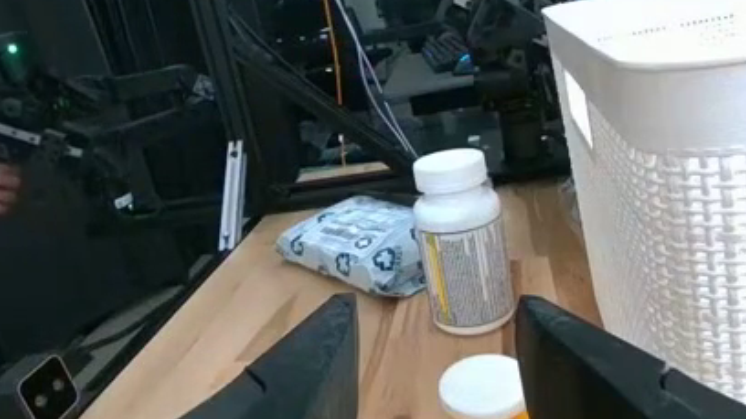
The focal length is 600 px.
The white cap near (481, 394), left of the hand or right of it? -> right
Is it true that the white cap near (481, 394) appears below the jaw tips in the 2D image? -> yes
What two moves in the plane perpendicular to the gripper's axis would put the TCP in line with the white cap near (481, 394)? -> right 3.2 cm / down 11.5 cm
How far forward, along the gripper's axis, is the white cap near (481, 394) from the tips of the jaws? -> 13.0 cm
